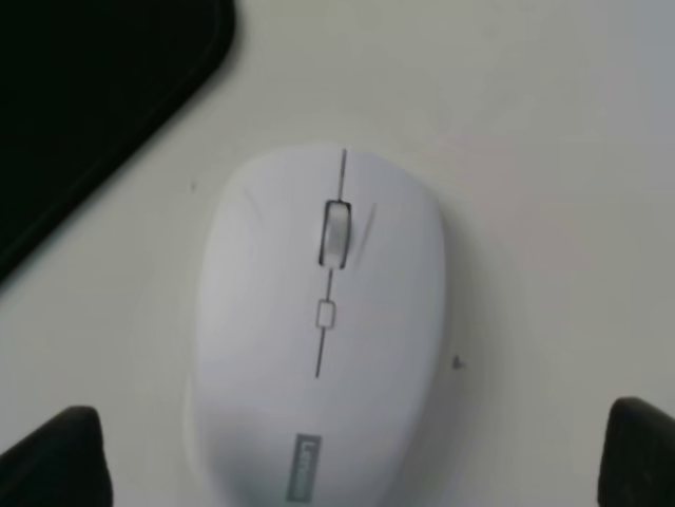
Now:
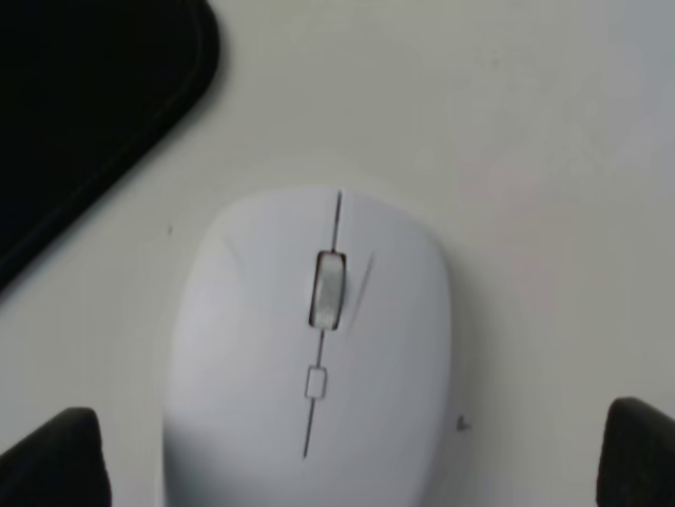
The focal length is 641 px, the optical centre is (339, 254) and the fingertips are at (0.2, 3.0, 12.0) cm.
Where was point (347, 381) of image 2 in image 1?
[353, 314]
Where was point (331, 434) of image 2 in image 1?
[339, 362]
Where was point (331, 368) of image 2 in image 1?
[339, 302]
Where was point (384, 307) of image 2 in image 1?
[386, 250]
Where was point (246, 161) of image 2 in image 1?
[260, 124]
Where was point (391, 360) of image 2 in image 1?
[393, 297]
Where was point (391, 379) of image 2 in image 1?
[393, 314]
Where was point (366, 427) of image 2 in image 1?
[370, 355]
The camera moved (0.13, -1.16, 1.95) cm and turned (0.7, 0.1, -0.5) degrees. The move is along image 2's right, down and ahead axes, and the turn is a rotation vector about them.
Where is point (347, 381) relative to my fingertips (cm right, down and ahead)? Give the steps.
In image 1: (353, 314)
Lens distortion: small
Corrected for the turn = (353, 314) rotated by (-0.7, -0.1, 0.5) degrees = (351, 322)
Shift in y = 322 − 381 = -59 px
Pixels from centre = 322 − 254 = 68 px
Depth = (focal length × move down − pixels from centre × move ahead) ÷ shift = (641 × (-1.16) − 68 × 1.95) ÷ (-59) = (-743.56 − 132.6) ÷ (-59) = -876.16 ÷ (-59) = 14.9 cm
Right of the camera = (x − centre x) × depth ÷ focal length = (347 − 339) × 14.9 ÷ 641 = 0.2 cm
Down from the camera = (y − centre y) × depth ÷ focal length = (381 − 254) × 14.9 ÷ 641 = 3.0 cm
From the fingertips = (right, down, depth) − fingertips = (0.2, 3.0, 14.9) − (0.2, 3.0, 12.0) = (0.0, 0.0, 2.9) cm
Would closing now pinch that exact spot? no
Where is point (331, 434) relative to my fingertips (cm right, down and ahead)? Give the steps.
In image 1: (339, 362)
Lens distortion: small
Corrected for the turn = (339, 362) rotated by (-0.7, -0.1, 0.5) degrees = (337, 370)
Shift in y = 370 − 434 = -64 px
Pixels from centre = 370 − 254 = 116 px
Depth = (focal length × move down − pixels from centre × move ahead) ÷ shift = (641 × (-1.16) − 116 × 1.95) ÷ (-64) = (-743.56 − 226.2) ÷ (-64) = -969.76 ÷ (-64) = 15.2 cm
Right of the camera = (x − centre x) × depth ÷ focal length = (331 − 339) × 15.2 ÷ 641 = -0.2 cm
Down from the camera = (y − centre y) × depth ÷ focal length = (434 − 254) × 15.2 ÷ 641 = 4.3 cm
From the fingertips = (right, down, depth) − fingertips = (-0.2, 4.3, 15.2) − (0.2, 3.0, 12.0) = (-0.4, 1.3, 3.2) cm
Would closing now pinch that exact spot? no
